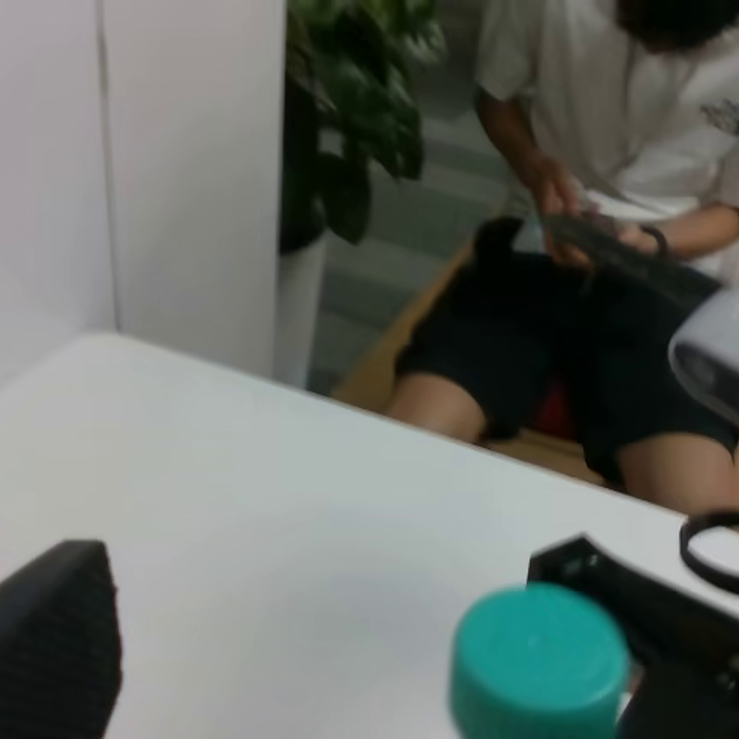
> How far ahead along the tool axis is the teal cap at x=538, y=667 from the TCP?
1.3 cm
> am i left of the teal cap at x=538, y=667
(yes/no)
yes
